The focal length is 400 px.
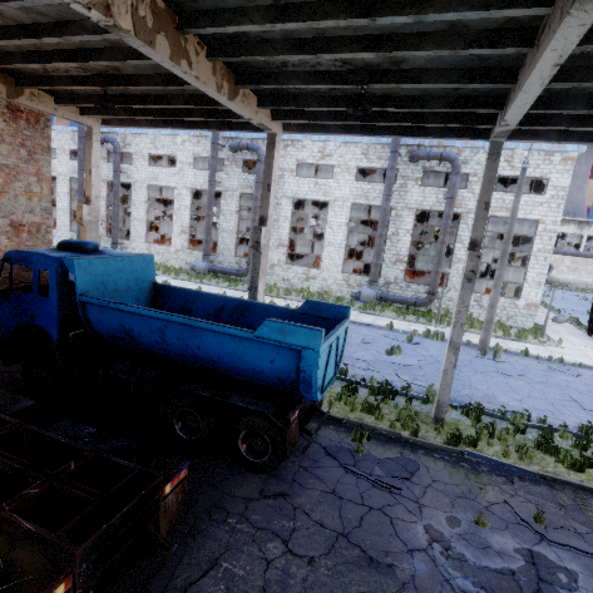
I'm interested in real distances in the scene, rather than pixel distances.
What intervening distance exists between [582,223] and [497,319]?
146ft

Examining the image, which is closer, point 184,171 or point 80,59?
point 80,59

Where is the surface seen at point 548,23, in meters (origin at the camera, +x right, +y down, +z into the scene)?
(3.31, -3.61, 5.60)

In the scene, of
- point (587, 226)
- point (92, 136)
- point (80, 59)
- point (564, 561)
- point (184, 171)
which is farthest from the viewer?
point (587, 226)

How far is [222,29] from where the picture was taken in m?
6.86

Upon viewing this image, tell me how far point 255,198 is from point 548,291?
42.5 meters

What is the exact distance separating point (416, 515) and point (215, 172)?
1134 inches

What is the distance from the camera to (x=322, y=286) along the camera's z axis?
31.0m

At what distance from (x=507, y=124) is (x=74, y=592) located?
35.0ft

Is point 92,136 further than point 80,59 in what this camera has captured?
Yes

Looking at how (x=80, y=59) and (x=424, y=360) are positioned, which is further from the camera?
(x=424, y=360)

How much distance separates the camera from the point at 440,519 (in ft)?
24.8

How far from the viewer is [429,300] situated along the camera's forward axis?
27.6 m

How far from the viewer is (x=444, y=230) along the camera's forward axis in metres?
26.7

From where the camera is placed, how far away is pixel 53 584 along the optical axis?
3.66 m

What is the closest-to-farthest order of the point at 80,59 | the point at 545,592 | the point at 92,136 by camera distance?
the point at 545,592 < the point at 80,59 < the point at 92,136

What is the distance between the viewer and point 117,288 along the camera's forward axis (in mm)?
9987

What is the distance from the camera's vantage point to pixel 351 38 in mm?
7125

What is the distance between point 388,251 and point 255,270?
18540mm

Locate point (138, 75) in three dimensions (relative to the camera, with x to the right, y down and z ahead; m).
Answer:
(-3.96, -5.48, 9.91)

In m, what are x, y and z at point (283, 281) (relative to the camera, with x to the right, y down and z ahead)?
(-1.08, -1.16, 31.90)

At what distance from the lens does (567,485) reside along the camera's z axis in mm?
9309

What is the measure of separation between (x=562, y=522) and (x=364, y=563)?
4.45 meters
